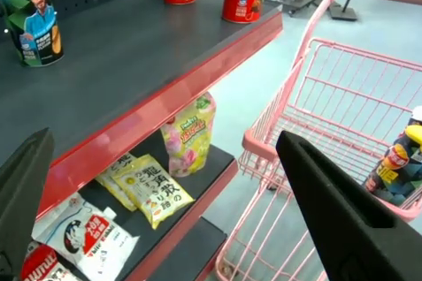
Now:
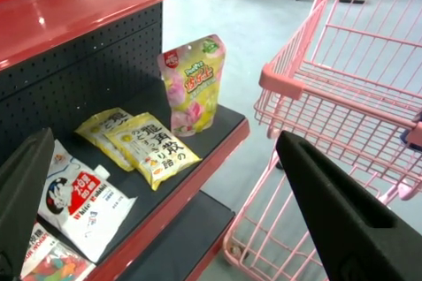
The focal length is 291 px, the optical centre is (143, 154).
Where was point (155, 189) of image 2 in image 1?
[155, 228]
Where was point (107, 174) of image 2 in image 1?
[114, 215]
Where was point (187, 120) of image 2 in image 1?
[183, 165]
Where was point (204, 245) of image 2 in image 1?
[198, 267]
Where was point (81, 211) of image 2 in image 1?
[94, 250]
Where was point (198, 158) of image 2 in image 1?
[192, 199]
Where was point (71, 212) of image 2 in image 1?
[85, 251]
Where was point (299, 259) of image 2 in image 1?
[283, 279]
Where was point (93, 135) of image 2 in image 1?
[101, 176]
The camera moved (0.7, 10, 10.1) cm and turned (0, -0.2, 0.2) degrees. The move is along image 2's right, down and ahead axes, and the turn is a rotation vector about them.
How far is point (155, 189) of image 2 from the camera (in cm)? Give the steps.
Same point in image 1: (155, 228)
Lens distortion: small
Corrected for the turn = (155, 228) rotated by (0, 0.2, -0.2) degrees = (156, 228)
Disparity in y = 228 − 189 = 39 px
Pixels from centre = 228 − 154 = 74 px
Depth = (focal length × move down − pixels from centre × move ahead) ÷ disparity = (291 × 10 − 74 × 10.1) ÷ 39 = (2910 − 747.4) ÷ 39 = 2162.6 ÷ 39 = 55.5 cm
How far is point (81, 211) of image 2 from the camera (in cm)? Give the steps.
Same point in image 1: (94, 250)
Lens distortion: small
Corrected for the turn = (94, 250) rotated by (0, 0.2, -0.2) degrees = (95, 250)
Disparity in y = 250 − 211 = 39 px
Pixels from centre = 250 − 154 = 96 px
Depth = (focal length × move down − pixels from centre × move ahead) ÷ disparity = (291 × 10 − 96 × 10.1) ÷ 39 = (2910 − 969.6) ÷ 39 = 1940.4 ÷ 39 = 49.8 cm
